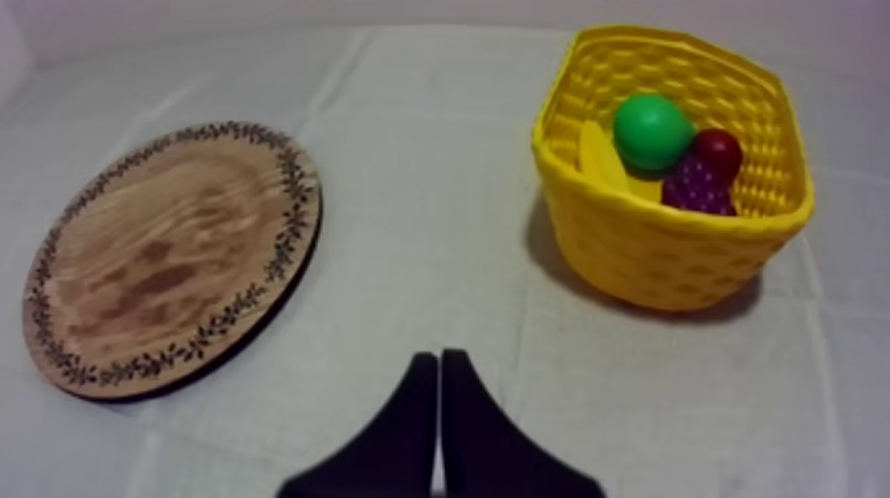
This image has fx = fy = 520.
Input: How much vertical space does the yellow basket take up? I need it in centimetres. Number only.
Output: 10.5
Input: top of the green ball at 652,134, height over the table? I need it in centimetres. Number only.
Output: 5.9
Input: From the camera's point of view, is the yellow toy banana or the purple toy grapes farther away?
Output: yellow toy banana
